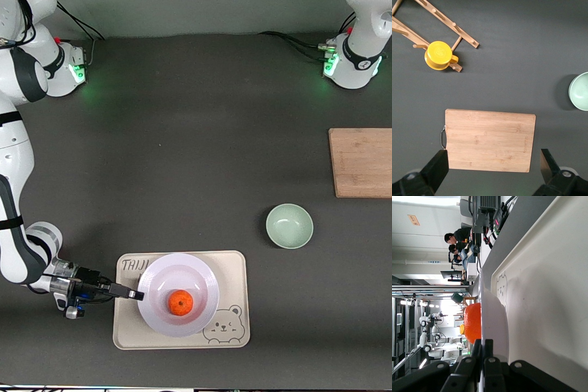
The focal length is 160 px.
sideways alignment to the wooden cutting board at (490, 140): 4.7 centimeters to the left.
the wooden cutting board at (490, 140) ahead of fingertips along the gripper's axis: 42.3 centimeters.
